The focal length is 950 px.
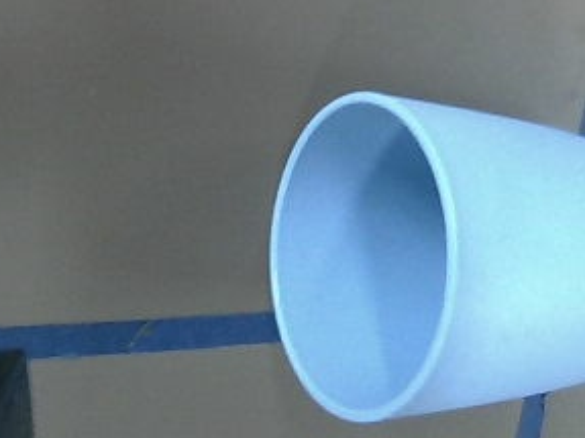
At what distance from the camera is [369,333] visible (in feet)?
0.86

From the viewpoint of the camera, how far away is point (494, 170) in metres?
0.22

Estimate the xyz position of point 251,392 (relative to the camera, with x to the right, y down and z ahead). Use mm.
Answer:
(-12, 51, 288)

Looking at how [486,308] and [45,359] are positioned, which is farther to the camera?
[45,359]

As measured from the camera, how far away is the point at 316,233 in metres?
0.27

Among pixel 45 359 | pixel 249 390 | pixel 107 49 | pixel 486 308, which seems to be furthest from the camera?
pixel 249 390

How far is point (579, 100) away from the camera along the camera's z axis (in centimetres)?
30.2

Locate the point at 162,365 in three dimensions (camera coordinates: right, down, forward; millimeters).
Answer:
(-37, 41, 273)

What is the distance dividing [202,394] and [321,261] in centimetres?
5.4

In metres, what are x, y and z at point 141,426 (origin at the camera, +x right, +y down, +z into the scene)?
(-0.043, 0.059, 0.277)

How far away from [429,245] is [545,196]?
6.1 cm

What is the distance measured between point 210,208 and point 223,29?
50 millimetres

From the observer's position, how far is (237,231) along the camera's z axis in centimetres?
26.9

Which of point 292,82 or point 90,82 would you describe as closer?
point 90,82

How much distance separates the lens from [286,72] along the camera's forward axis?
260 mm

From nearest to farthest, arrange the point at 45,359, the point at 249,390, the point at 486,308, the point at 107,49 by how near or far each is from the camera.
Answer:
the point at 486,308 → the point at 107,49 → the point at 45,359 → the point at 249,390

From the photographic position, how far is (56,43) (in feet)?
0.76

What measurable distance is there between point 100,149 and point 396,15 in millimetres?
91

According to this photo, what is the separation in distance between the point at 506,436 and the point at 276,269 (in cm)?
12.1

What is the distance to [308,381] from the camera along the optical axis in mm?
245

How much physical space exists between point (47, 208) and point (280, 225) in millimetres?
63

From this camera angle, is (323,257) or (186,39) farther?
(323,257)

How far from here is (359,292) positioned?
26.9cm
